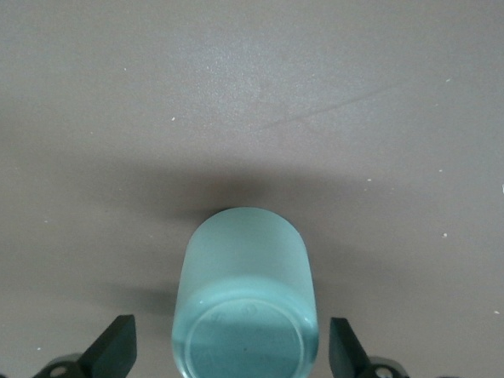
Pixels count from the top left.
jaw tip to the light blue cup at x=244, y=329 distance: 1.8 in.
